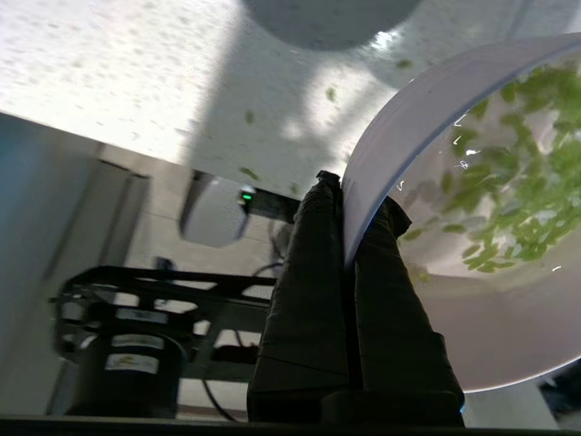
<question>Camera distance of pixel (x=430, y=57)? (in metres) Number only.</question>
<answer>0.236</answer>
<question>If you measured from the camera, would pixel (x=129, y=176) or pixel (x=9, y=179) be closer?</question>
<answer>pixel (x=9, y=179)</answer>
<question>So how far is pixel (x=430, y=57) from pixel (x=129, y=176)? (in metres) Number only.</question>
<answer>1.337</answer>
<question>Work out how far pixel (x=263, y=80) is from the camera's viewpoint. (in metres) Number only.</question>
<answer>0.243</answer>
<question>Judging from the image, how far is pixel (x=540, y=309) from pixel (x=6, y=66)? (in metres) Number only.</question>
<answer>0.314</answer>
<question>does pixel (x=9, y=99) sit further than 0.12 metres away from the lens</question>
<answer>yes</answer>
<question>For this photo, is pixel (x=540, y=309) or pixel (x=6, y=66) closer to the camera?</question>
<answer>pixel (x=540, y=309)</answer>
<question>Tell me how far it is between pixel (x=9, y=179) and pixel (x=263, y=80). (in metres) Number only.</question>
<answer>0.492</answer>
